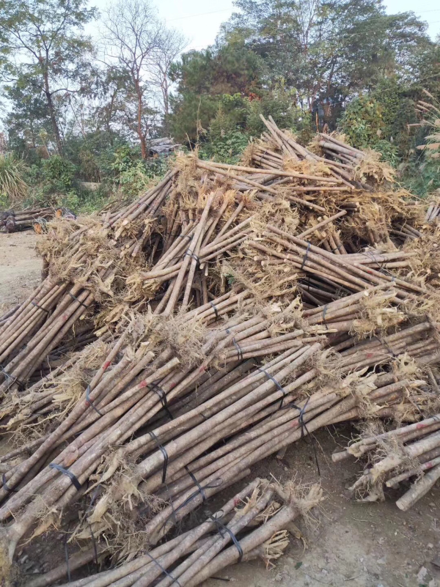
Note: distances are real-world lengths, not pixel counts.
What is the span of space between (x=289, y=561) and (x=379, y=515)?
83cm

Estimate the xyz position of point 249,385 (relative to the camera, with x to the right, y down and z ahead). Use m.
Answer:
(0.25, 0.78, 3.32)

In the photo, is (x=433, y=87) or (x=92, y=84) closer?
(x=433, y=87)

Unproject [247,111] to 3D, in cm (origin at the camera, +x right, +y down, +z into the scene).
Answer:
(105, -704, 1526)

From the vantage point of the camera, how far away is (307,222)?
5051 mm

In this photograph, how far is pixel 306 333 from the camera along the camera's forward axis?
12.1ft

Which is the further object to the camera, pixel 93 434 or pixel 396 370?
pixel 396 370

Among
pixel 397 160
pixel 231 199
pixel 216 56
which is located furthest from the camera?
pixel 216 56

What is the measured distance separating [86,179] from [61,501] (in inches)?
676

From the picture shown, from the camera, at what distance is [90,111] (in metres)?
20.4

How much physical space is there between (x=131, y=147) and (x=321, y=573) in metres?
17.2

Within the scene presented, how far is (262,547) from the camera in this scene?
2.73m

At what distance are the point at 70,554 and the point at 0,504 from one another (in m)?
0.70

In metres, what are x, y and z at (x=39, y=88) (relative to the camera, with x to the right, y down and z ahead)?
(-8.63, -9.77, 18.83)

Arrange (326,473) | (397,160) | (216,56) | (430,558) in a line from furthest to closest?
1. (216,56)
2. (397,160)
3. (326,473)
4. (430,558)

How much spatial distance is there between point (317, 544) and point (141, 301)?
282 cm

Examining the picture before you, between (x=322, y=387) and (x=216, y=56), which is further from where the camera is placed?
(x=216, y=56)

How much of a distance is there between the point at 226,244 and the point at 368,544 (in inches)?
127

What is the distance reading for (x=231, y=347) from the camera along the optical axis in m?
3.45

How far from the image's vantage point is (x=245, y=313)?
3883 mm

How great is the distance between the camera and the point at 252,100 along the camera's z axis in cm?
1577

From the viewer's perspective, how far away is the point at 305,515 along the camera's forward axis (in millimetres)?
2830

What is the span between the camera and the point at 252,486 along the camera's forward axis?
9.91ft
